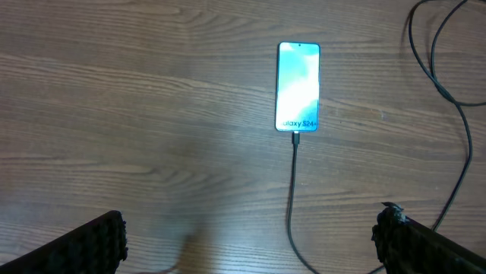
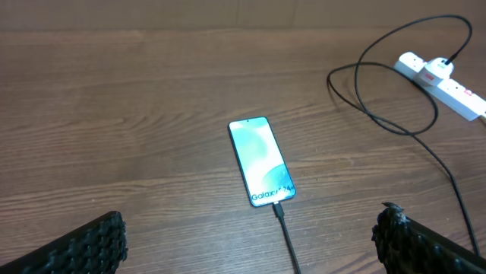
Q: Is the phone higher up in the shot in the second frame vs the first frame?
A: No
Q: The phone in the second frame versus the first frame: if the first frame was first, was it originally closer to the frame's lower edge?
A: No
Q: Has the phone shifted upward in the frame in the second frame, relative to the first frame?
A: No
